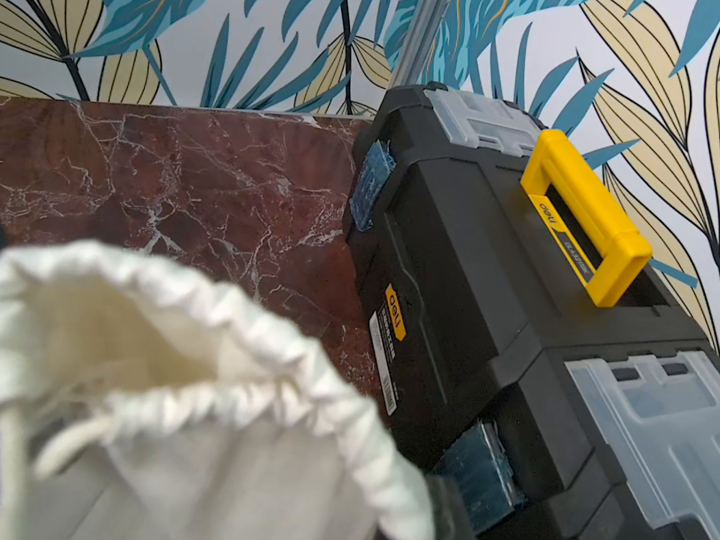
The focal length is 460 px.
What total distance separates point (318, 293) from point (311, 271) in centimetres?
2.6

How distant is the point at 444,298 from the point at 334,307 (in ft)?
0.561

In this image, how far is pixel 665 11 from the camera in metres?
0.421

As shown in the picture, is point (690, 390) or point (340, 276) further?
point (340, 276)

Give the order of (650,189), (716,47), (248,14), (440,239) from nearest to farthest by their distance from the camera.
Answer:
(440,239) < (716,47) < (650,189) < (248,14)

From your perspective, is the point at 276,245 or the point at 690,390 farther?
the point at 276,245

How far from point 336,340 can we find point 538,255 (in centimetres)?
20.9

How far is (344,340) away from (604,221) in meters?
0.254

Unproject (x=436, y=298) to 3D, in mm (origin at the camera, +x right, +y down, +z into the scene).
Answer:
(56, 18, 326)

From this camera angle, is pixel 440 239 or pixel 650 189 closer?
pixel 440 239

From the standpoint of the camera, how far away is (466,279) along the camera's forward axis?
0.297 m

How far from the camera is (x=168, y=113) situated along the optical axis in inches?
22.70

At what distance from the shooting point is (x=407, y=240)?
1.216 ft

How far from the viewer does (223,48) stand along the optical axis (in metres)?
0.632

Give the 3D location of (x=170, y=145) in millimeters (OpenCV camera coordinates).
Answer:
(-209, -133, 543)

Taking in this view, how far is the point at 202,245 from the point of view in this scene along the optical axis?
46.9 cm

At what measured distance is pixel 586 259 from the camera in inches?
12.89

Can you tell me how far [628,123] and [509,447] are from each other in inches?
15.48

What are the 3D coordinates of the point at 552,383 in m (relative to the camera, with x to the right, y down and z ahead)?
(0.105, 0.057, 0.243)

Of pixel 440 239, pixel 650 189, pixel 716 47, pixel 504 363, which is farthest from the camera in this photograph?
pixel 650 189

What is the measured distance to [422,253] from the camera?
347 mm

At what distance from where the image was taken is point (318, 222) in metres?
0.537

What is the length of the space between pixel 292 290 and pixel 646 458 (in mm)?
326
